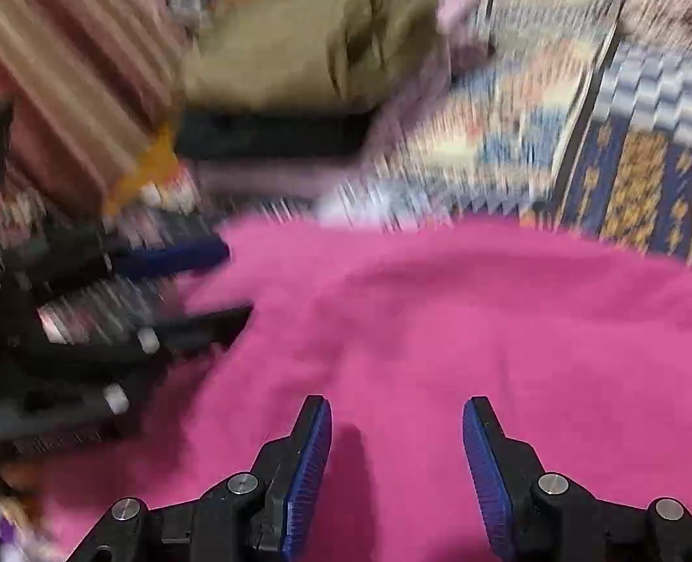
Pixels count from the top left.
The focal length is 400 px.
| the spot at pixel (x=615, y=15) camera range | 26 cm |
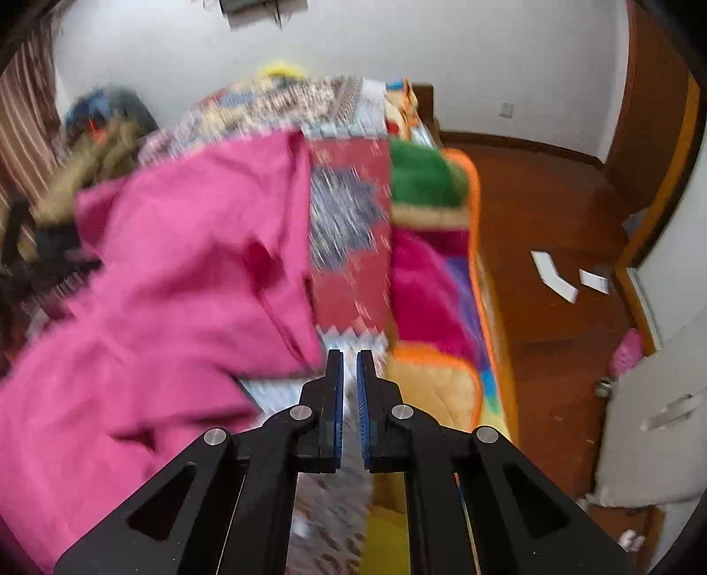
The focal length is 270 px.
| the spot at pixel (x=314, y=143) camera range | 27 cm |
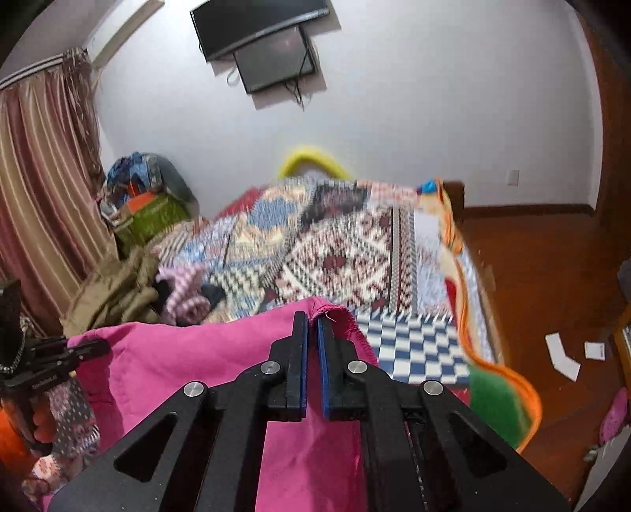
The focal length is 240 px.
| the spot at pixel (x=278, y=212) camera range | 57 cm |
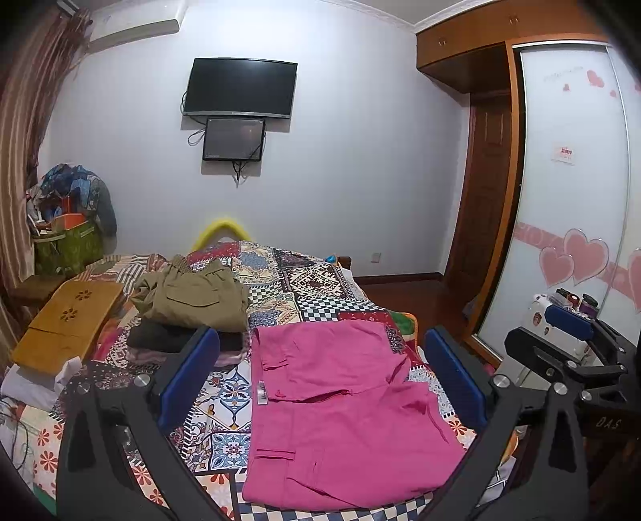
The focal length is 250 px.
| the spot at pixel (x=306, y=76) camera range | 142 cm |
